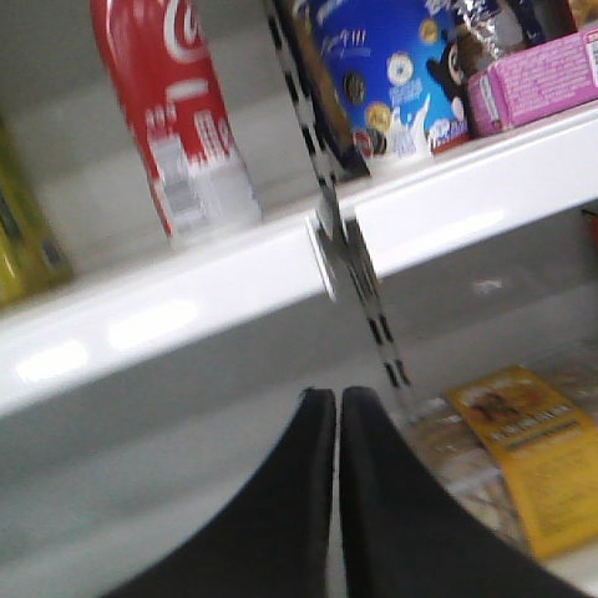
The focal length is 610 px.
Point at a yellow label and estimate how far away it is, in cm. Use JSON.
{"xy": [548, 447], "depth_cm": 42.4}
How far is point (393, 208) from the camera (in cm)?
23.4
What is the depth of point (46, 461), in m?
0.662
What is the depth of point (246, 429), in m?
0.655
